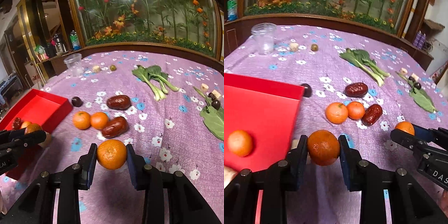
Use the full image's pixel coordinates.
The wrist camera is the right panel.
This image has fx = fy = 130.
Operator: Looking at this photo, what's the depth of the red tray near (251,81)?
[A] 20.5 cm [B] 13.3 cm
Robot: [A]
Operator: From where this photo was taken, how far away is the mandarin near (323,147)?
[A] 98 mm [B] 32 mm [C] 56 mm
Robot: [A]
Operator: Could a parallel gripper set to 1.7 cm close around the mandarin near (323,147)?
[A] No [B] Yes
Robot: [A]
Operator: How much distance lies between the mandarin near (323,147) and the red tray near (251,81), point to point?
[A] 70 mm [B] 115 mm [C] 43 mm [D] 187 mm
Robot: [D]
